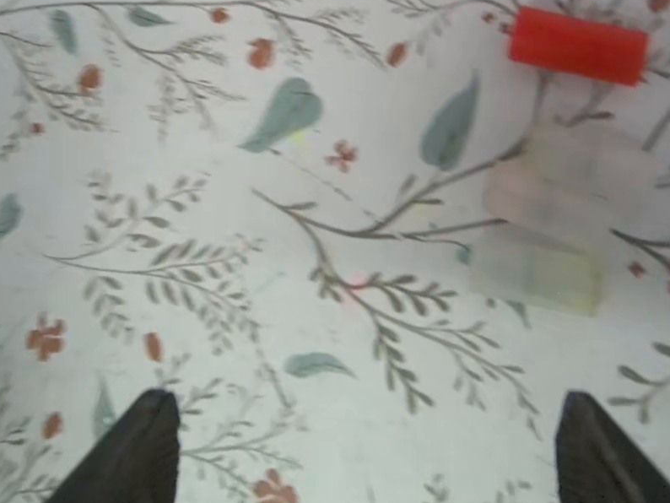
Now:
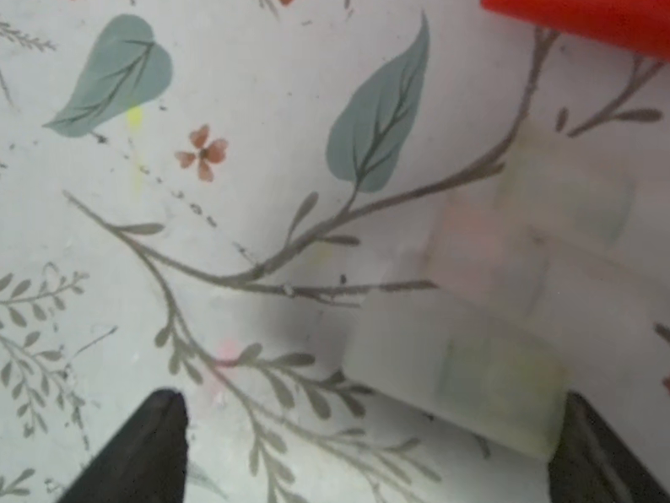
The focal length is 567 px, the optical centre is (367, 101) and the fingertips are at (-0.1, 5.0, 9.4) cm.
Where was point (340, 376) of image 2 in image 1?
[433, 287]
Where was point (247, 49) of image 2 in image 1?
[370, 93]
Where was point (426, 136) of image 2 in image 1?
[480, 135]
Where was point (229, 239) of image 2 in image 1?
[359, 207]
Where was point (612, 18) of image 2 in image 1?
[577, 58]
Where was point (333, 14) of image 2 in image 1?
[422, 70]
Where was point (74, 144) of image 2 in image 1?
[257, 157]
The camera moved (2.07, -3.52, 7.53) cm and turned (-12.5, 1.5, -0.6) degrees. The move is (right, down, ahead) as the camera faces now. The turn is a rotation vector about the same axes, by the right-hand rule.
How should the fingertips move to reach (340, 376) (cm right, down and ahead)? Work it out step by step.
In image 1: (433, 287)
Lens distortion: small
With the camera's turn undone = (433, 287) rotated by (12.5, -1.5, 0.6) degrees = (414, 157)
Disparity in y = 157 - 376 = -219 px
Pixels from centre = 157 - 101 = 56 px
Depth = (focal length * move down - pixels from centre * move ahead) / disparity = (567 * (-3.52) - 56 * 7.53) / (-219) = (-1995.84 - 421.68) / (-219) = -2417.52 / (-219) = 11.0 cm
Right of the camera ~ -0.5 cm
Down from the camera ~ 5.1 cm
From the fingertips = (right, down, depth) - fingertips = (-0.5, 5.1, 11.0) - (-0.1, 5.0, 9.4) = (-0.4, 0.1, 1.6) cm
Would closing now pinch that exact spot? maybe
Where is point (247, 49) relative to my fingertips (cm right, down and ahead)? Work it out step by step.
In image 1: (370, 93)
Lens distortion: small
With the camera's turn undone = (370, 93) rotated by (12.5, -1.5, 0.6) degrees = (356, -33)
Disparity in x = 356 - 247 = 109 px
Pixels from centre = 356 - 367 = -11 px
Depth = (focal length * move right - pixels from centre * move ahead) / disparity = (567 * 2.07 - (-11) * 7.53) / 109 = (1173.69 - (-82.83)) / 109 = 1256.52 / 109 = 11.5 cm
Right of the camera = (x - centre x) * depth / focal length = (247 - 367) * 11.5 / 567 = -2.4 cm
Down from the camera = (y - centre y) * depth / focal length = (49 - 101) * 11.5 / 567 = -1.1 cm
From the fingertips = (right, down, depth) - fingertips = (-2.4, -1.1, 11.5) - (-0.1, 5.0, 9.4) = (-2.3, -6.1, 2.1) cm
Would closing now pinch that exact spot? no
